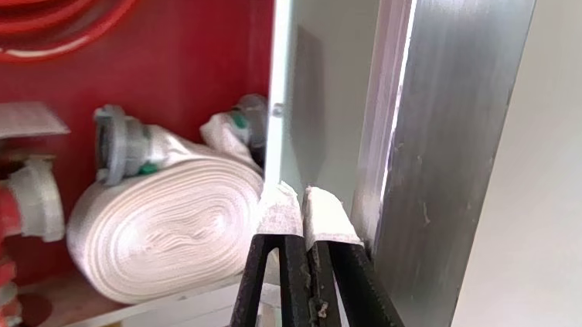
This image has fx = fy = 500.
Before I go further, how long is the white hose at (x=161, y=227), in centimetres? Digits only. 29.2
